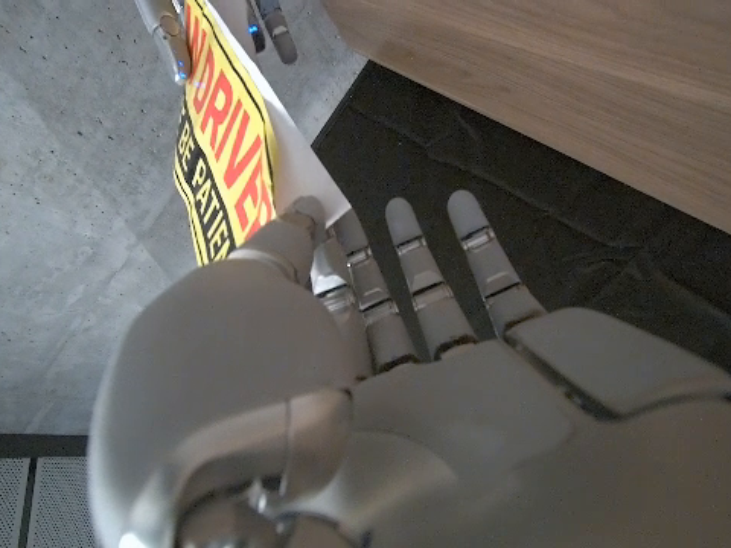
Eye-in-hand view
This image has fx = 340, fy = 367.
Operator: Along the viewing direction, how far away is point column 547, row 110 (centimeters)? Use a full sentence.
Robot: Point column 547, row 110 has a depth from the camera of 47.2 centimeters.
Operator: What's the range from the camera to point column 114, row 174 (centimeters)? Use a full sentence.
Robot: The estimated depth of point column 114, row 174 from the camera is 80.3 centimeters.
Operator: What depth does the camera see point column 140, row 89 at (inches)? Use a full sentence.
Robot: From where the picture was taken, point column 140, row 89 is about 29.4 inches away.
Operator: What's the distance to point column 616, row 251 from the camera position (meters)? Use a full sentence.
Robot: In camera coordinates, point column 616, row 251 has a depth of 0.440 meters.
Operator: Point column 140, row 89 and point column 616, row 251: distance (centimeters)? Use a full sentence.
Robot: The actual distance between point column 140, row 89 and point column 616, row 251 is close to 94.0 centimeters.
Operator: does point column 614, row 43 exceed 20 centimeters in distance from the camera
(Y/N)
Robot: Y
